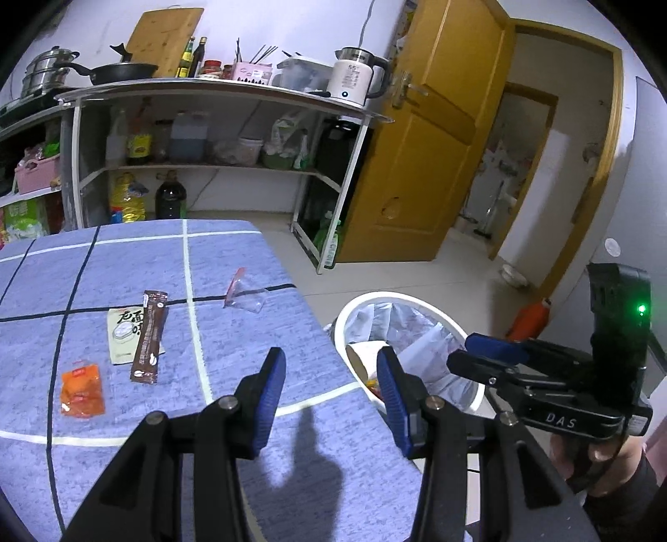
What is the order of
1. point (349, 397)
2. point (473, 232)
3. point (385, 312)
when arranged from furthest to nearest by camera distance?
point (473, 232) → point (385, 312) → point (349, 397)

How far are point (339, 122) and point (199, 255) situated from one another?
110.8 cm

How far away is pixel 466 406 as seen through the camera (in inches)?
10.95

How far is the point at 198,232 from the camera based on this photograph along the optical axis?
0.374 meters

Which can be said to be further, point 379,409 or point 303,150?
point 303,150

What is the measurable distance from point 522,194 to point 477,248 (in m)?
0.794

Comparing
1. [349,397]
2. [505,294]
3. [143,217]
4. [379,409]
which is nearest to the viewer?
[349,397]

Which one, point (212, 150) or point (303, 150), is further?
point (303, 150)

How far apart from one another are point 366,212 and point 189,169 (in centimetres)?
86.0

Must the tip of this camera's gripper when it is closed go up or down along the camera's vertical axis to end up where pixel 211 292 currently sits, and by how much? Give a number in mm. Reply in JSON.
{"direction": "up", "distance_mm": 28}

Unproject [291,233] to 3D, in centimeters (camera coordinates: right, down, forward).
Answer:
(-21.6, -29.5, 139.5)

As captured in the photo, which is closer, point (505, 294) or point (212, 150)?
point (212, 150)

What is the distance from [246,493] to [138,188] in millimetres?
1170

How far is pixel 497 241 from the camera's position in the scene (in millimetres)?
2159

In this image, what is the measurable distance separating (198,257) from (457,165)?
1.414m

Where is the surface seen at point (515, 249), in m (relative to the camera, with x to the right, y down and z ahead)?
(1.802, -0.353, 1.993)

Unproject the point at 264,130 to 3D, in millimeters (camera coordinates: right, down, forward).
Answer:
(-311, -738, 1027)

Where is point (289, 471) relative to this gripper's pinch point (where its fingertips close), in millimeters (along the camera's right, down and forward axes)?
(-30, 104, 23)

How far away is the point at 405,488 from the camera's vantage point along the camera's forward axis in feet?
0.515

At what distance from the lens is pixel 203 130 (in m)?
0.785

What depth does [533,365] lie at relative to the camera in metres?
0.159

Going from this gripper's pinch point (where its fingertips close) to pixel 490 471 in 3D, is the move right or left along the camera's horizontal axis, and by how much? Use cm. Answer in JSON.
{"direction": "right", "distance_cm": 4.7}

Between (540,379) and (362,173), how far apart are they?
1064 mm

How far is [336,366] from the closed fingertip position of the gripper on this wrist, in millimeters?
128

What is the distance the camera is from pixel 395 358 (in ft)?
0.349

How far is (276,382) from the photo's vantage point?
0.098 m

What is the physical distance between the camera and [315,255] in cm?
118.0
